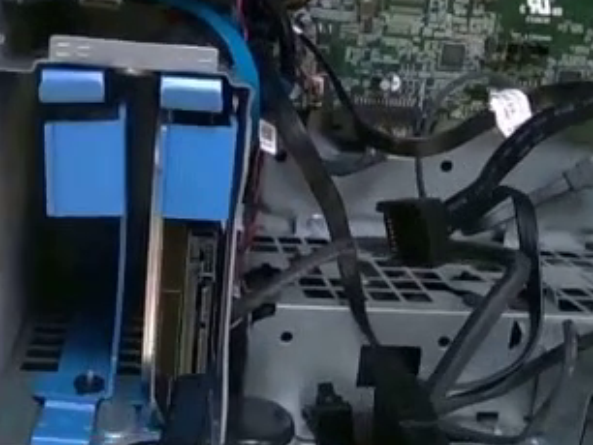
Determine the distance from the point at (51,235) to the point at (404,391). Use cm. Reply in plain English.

They're about 22.1 cm apart.

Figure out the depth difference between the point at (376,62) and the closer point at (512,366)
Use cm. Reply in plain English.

5.1 cm.

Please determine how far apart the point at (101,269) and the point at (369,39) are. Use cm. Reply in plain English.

The distance is about 15.6 cm.

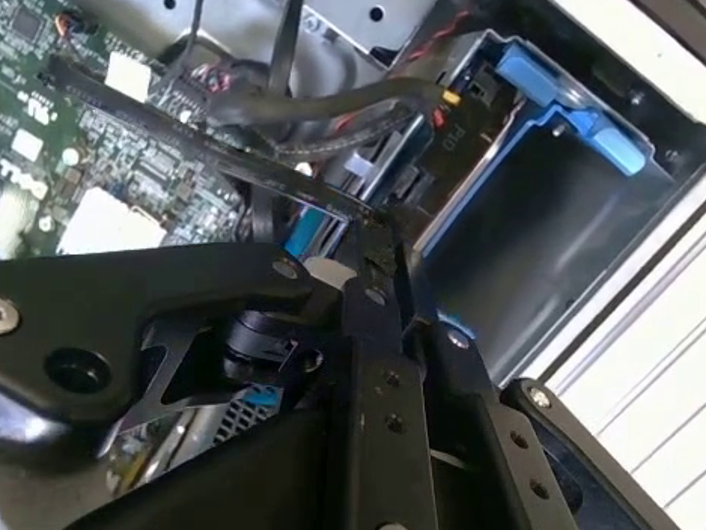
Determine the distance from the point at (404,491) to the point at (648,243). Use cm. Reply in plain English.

They're about 12.1 cm apart.

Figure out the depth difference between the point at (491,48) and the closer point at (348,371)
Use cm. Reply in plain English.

7.1 cm.

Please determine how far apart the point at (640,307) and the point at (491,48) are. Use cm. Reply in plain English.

The distance is about 24.4 cm.

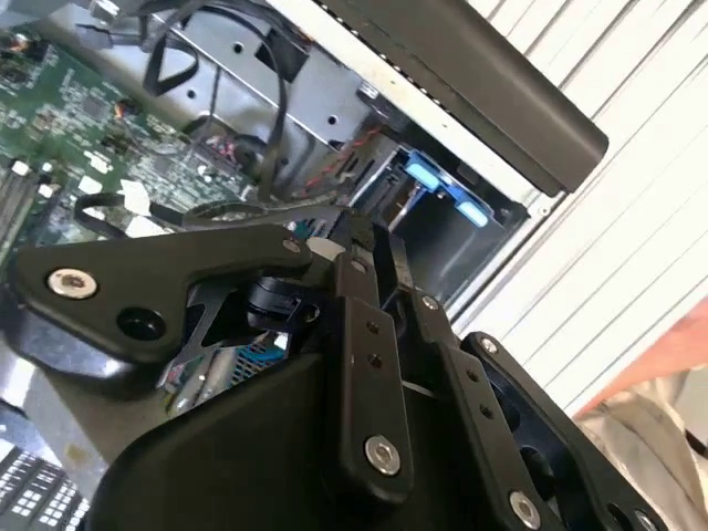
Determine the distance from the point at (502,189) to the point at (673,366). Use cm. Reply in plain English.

They're about 52.3 cm apart.

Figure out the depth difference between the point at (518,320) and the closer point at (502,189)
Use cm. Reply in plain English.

22.8 cm.

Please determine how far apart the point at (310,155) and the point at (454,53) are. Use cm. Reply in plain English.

The distance is about 18.4 cm.

